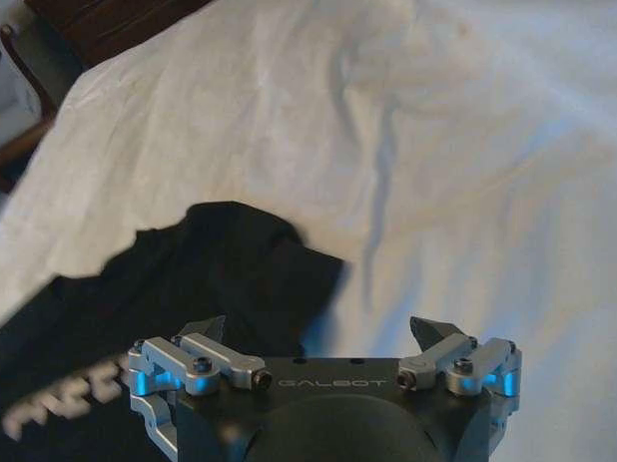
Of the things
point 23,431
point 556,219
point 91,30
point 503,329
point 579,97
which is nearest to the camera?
point 503,329

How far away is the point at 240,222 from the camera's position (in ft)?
1.653

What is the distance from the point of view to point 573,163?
364mm

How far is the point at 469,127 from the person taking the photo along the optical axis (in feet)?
1.498

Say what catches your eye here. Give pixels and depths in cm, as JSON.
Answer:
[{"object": "T-shirt sleeve", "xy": [297, 279], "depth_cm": 39.9}]

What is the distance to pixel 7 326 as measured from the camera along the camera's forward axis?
579 millimetres

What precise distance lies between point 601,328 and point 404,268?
15.3 cm

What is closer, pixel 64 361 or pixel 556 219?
pixel 556 219

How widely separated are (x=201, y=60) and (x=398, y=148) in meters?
0.683

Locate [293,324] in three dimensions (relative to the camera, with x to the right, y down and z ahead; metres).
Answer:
(-0.014, 0.087, 0.361)

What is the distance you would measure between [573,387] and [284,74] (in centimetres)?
60.9

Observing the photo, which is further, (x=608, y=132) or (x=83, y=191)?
(x=83, y=191)

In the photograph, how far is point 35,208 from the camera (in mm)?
860

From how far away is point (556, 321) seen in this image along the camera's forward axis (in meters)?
0.287

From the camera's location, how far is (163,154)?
2.403 ft

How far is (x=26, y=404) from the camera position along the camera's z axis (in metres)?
0.461

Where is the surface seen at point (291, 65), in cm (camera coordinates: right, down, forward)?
(-3.1, -29.3, 69.0)
